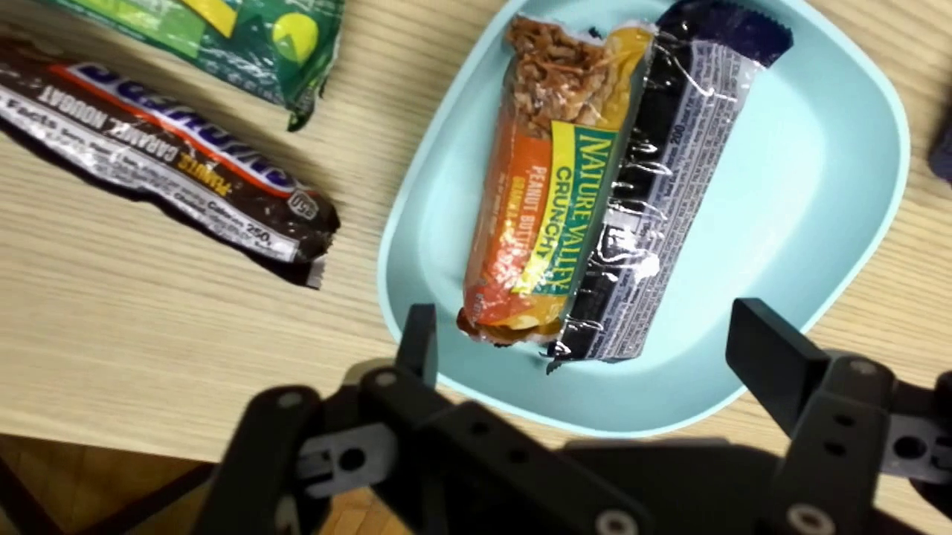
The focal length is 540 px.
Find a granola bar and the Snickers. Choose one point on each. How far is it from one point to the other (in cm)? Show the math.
Granola bar: at (554, 200), depth ≈ 19.3 cm
Snickers: at (164, 163), depth ≈ 18.3 cm
Offset across the image ≈ 13.3 cm
Depth offset = 19.3 - 18.3 = 1.0 cm
Distance = sqrt(offset across the image^2 + depth offset^2) = sqrt(13.3^2 + 1.0^2) = 13.3 cm
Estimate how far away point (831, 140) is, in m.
0.223
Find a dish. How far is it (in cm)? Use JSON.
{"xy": [803, 171], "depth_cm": 23.3}
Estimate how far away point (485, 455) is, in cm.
8.3
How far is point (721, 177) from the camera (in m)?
0.232
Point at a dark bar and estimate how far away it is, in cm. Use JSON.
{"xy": [662, 194], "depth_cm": 20.0}
